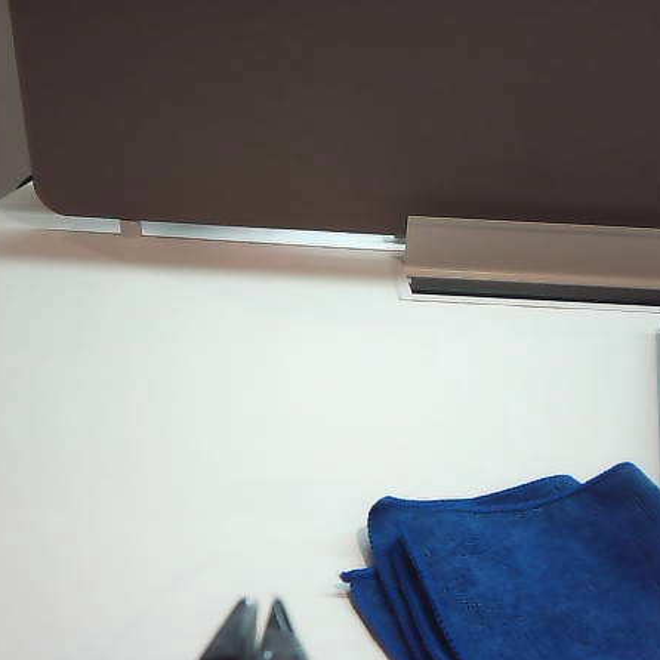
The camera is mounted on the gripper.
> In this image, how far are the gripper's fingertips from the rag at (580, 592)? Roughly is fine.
26cm
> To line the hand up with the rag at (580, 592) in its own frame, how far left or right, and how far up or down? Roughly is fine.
right: 12cm, down: 16cm
